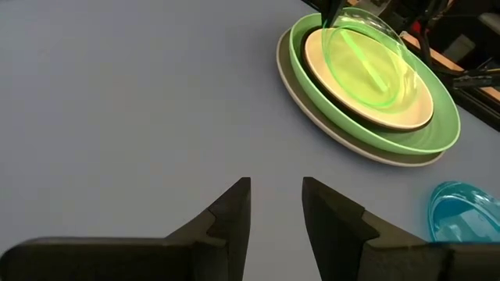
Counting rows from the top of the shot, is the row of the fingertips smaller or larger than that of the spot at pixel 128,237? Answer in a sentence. The row number is smaller for the fingertips.
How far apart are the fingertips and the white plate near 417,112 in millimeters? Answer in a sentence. The white plate near 417,112 lies roughly 296 mm from the fingertips.
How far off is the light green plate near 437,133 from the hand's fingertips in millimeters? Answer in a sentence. The straight-line distance between the gripper tips and the light green plate near 437,133 is 304 mm.
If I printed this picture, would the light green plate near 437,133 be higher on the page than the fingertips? Yes.
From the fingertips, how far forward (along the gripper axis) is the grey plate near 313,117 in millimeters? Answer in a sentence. Along where the gripper points, the separation between its tips and the grey plate near 313,117 is 173 mm.
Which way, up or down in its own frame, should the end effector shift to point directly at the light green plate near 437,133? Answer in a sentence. To aim directly at the light green plate near 437,133, the end effector must shift, in its own frame, down.
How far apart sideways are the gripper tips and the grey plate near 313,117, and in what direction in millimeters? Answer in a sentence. The left-right offset of the grey plate near 313,117 with respect to the end effector is 56 mm to the right.
